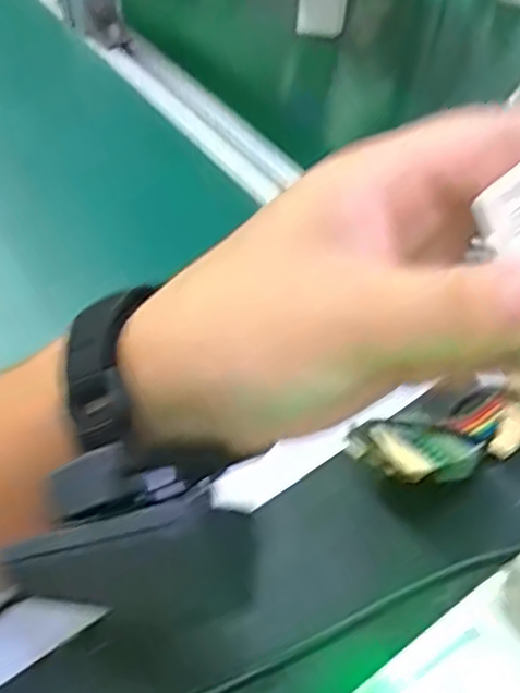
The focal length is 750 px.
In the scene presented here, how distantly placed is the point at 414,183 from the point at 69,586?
0.135 m

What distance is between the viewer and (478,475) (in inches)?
14.28

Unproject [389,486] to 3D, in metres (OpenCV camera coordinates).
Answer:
(0.062, 0.067, 0.367)

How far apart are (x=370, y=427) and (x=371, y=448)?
0.034ft

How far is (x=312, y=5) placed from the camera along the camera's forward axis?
0.644 metres

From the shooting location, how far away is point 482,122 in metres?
0.176

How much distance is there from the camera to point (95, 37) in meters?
0.651

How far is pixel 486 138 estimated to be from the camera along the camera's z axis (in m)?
0.177

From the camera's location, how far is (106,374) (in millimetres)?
197

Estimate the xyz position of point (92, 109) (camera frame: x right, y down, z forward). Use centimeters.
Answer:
(-15.1, -21.3, 66.5)

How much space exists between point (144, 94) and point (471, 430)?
1.401ft

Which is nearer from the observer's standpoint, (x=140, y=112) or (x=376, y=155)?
(x=376, y=155)

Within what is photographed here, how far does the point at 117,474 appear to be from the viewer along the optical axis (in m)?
0.184

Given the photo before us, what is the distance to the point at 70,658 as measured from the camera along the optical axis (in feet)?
1.029

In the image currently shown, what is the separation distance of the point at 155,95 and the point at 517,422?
44.5 centimetres

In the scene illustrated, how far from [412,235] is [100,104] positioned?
53.6cm

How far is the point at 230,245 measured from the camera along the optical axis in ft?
0.628

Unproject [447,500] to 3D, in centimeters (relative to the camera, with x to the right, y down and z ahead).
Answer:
(8.8, 7.3, 36.3)
